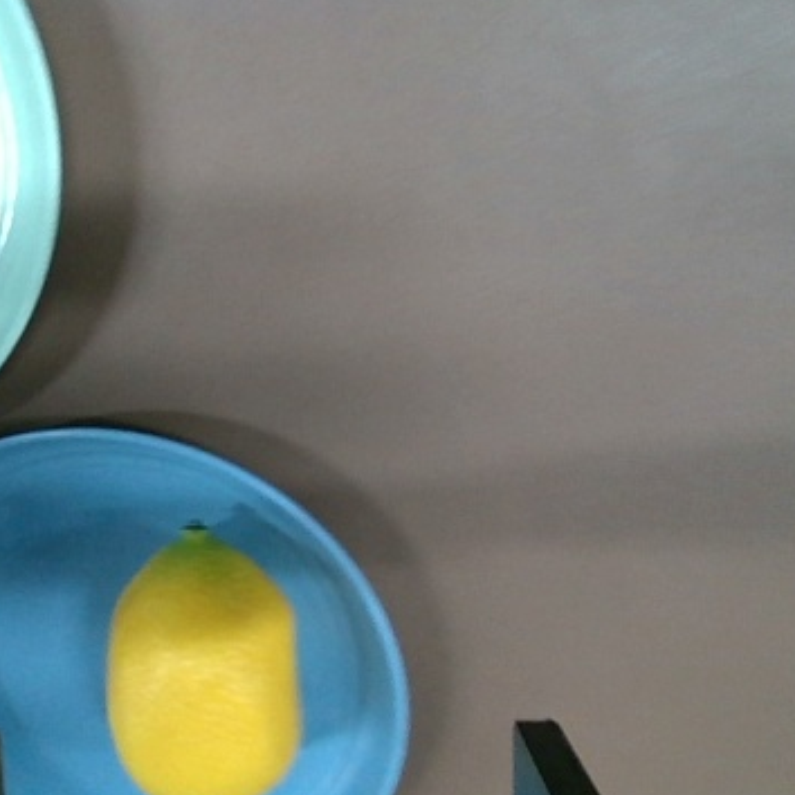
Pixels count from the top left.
Compared with the right side of the image, does the left side show more or less of the lemon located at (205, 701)?
More.
If something struck the lemon on its right as seen in the photo, would the lemon move toward the middle or the edge of the frame?
The edge.
